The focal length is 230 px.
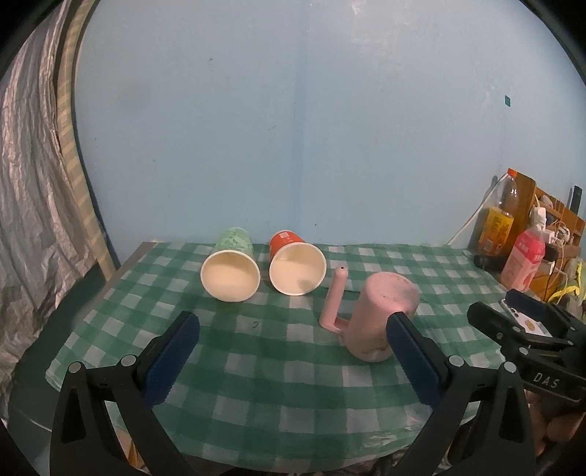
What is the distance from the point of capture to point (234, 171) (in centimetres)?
41.1

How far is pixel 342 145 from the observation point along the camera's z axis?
39.2 centimetres

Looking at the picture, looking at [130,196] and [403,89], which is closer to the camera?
[403,89]

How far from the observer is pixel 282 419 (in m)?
0.180

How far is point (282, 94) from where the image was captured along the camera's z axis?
339mm

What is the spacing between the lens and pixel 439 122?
1.155ft

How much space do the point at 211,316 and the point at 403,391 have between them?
0.274 metres

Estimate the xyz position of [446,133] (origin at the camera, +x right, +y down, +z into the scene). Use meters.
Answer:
(0.343, -0.251, 0.363)

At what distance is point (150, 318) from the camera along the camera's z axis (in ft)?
0.909

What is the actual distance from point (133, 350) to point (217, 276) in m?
0.173

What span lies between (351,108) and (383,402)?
462mm

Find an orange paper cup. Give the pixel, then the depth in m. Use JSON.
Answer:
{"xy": [296, 266], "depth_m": 0.372}

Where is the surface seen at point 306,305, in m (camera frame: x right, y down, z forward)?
(0.022, 0.089, 0.333)

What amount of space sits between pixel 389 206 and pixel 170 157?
1.558 feet

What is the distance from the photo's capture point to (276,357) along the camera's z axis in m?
0.249

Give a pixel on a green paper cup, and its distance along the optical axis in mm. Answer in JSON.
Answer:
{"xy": [232, 269], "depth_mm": 340}

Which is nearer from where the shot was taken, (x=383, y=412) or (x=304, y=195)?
(x=383, y=412)

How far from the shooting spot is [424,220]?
475 mm

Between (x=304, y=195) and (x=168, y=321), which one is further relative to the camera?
(x=304, y=195)
